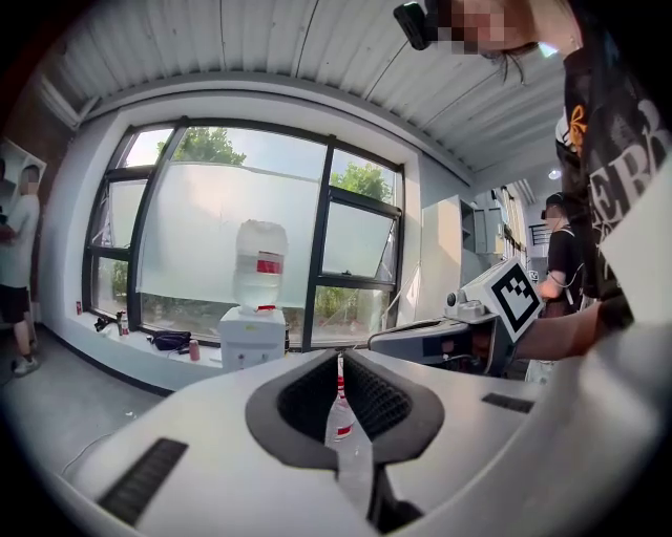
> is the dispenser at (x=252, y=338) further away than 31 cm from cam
Yes.
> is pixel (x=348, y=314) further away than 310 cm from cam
No.
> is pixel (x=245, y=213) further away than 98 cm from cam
Yes.
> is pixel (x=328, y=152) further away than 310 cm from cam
No.
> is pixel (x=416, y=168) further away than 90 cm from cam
Yes.
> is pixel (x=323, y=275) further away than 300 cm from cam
No.
